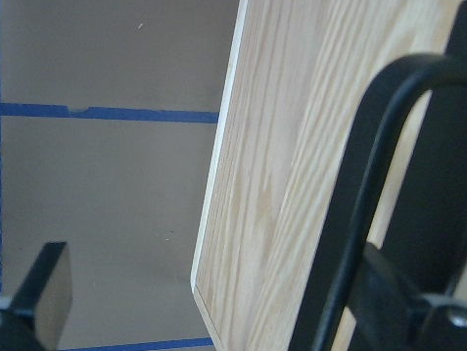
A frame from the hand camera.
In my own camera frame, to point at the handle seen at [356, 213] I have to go up.
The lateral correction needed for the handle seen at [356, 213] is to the right.
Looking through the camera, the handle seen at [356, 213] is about 12.4 centimeters away.
